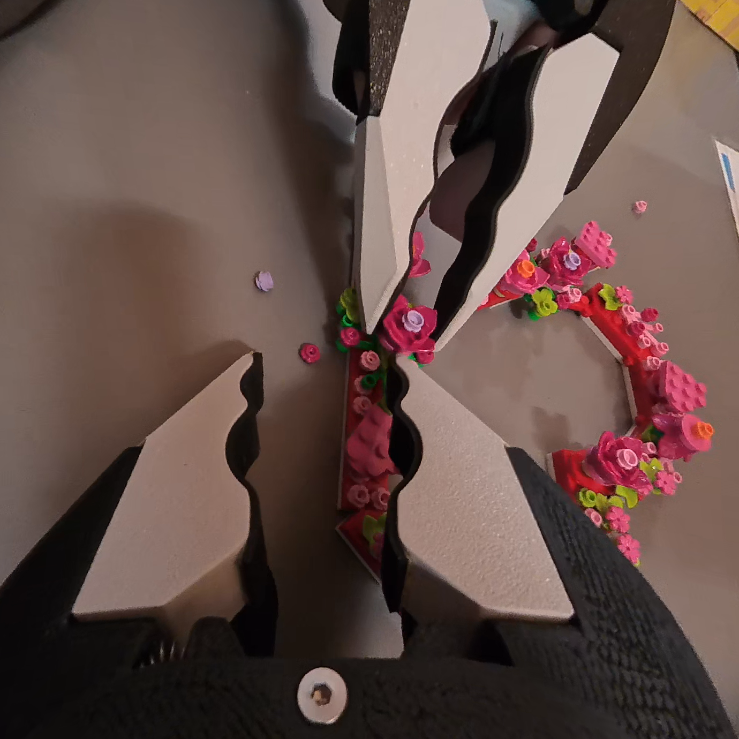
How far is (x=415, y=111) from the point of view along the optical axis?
13.0cm

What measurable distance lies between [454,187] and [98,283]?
142mm

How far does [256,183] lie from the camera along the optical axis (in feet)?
0.62

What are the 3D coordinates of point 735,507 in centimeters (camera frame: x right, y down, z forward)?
(17.7, 6.9, 22.8)

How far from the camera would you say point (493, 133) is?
0.17 m

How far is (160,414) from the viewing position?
0.14 m

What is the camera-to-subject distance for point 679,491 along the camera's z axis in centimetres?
21.8

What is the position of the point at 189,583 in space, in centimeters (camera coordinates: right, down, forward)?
(-2.8, 3.3, 6.1)

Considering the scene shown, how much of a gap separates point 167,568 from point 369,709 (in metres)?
0.04

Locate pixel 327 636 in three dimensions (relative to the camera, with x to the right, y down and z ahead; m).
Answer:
(-0.014, 0.085, 0.130)

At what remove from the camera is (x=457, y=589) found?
0.213 ft

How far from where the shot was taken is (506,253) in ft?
0.50

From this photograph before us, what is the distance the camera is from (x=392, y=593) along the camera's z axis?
0.08m

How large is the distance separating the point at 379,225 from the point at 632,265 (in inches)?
8.06

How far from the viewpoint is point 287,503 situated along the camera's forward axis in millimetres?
142

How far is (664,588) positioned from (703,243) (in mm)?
236
